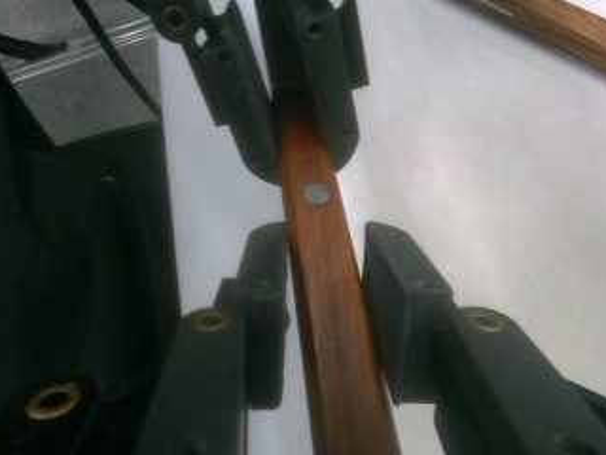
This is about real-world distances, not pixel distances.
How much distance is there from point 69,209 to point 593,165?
0.803 ft

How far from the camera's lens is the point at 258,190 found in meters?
0.166

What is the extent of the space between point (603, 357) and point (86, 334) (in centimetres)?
19.7

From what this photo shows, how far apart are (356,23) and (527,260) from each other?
103 millimetres

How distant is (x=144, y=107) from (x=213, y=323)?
1090 millimetres

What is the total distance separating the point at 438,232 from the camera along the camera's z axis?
149mm

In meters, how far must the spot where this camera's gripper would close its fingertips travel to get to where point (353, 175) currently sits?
0.059

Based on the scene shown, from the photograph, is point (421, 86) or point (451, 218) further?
point (421, 86)

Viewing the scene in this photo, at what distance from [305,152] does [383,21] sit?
0.122 m

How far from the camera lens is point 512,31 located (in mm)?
182

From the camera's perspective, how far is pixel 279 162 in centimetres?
11.0

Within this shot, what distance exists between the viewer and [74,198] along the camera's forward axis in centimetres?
23.2

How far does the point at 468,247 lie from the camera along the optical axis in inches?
5.74

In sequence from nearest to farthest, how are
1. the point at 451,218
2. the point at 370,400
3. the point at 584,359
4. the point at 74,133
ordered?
the point at 370,400 → the point at 584,359 → the point at 451,218 → the point at 74,133

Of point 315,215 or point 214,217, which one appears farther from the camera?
point 214,217

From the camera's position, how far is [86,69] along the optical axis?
1.112 metres

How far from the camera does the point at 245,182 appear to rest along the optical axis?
6.63 inches

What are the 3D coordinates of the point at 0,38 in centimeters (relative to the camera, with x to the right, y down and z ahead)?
(-82.8, -51.7, 109.2)

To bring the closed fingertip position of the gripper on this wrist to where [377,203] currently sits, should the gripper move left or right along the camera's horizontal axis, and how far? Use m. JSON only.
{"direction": "right", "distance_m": 0.023}

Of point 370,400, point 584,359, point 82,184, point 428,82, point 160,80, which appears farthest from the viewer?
point 82,184

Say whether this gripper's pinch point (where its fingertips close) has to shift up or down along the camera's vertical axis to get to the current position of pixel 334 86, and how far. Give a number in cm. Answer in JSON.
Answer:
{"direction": "up", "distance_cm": 3.9}

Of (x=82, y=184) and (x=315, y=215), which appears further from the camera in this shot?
(x=82, y=184)

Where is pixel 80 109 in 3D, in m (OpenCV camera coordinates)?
(-0.585, -0.312, 1.058)

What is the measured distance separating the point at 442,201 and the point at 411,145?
2.7 centimetres

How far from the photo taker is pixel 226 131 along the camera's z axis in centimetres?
18.1

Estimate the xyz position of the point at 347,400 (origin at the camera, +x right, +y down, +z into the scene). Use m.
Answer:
(0.007, 0.028, 0.068)

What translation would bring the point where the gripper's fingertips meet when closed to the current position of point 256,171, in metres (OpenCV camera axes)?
(-0.018, -0.022, 0.000)
